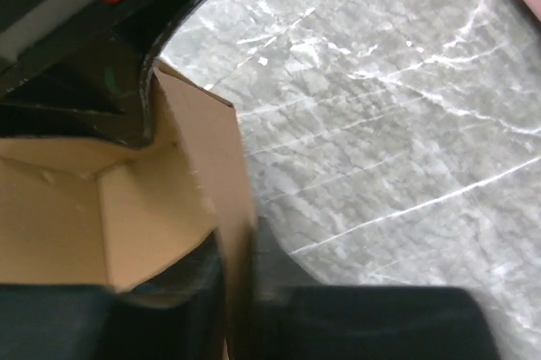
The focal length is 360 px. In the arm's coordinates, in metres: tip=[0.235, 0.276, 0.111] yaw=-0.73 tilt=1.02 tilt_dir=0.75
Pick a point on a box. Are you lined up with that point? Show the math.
Box: at (59, 210)
Where the gripper would land, going straight down: (244, 225)
Error right in the image ≈ -0.094 m
Error up in the image ≈ 0.009 m
Image right, in the arm's axes = (cos(yaw), sin(yaw)) = (cos(-0.73), sin(-0.73)) = (0.745, -0.667)
Image up, in the arm's axes = (-sin(yaw), cos(yaw)) = (0.667, 0.745)
Move = error right × image right + error up × image up = -0.094 × (0.745, -0.667) + 0.009 × (0.667, 0.745) = (-0.064, 0.069) m
Goal = tip + move = (0.235, 0.276) + (-0.064, 0.069) = (0.171, 0.345) m
Length of the move = √((-0.064)² + 0.069²) = 0.094 m
Lined up (within 0.02 m)? 0.094 ≥ 0.02, so no
